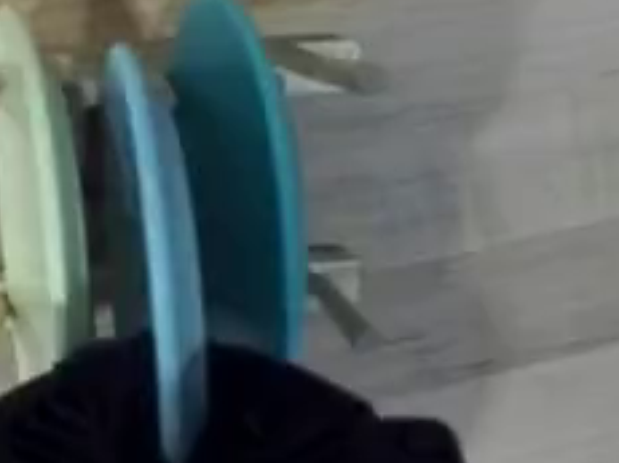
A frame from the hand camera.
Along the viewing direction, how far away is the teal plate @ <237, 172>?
8.6 inches
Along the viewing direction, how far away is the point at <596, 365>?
14.1 inches
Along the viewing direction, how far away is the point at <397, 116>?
12.8 inches
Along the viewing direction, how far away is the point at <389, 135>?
12.8 inches
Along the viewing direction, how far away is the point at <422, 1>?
12.5 inches
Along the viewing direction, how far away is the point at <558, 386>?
14.1 inches
